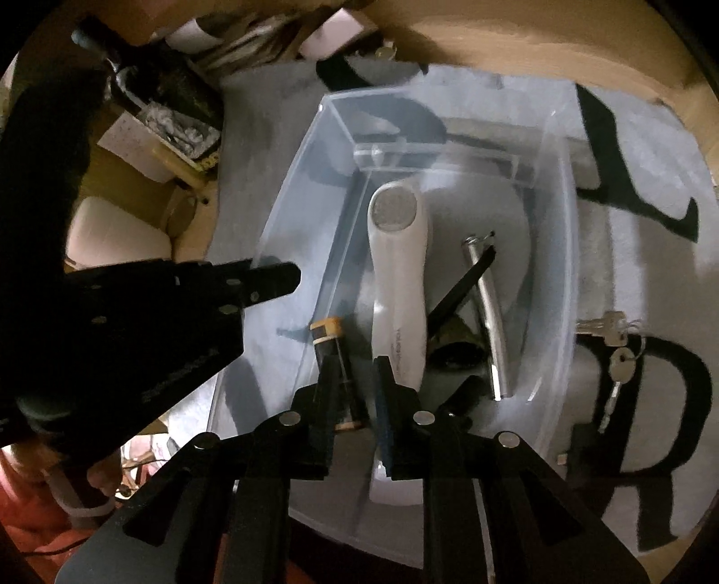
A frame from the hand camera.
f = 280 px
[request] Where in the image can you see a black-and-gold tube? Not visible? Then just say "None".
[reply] [335, 360]
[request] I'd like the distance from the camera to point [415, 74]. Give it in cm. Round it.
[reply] 21 centimeters
